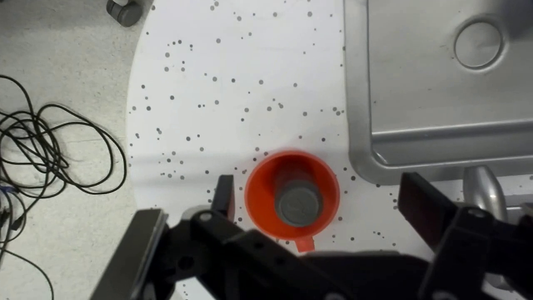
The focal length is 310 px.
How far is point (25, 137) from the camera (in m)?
0.831
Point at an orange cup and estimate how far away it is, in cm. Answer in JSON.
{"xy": [259, 204], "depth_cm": 19.2}
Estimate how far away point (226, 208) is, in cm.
12.3
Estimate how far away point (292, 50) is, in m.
0.207
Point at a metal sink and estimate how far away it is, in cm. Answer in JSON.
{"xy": [358, 125], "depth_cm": 21.3}
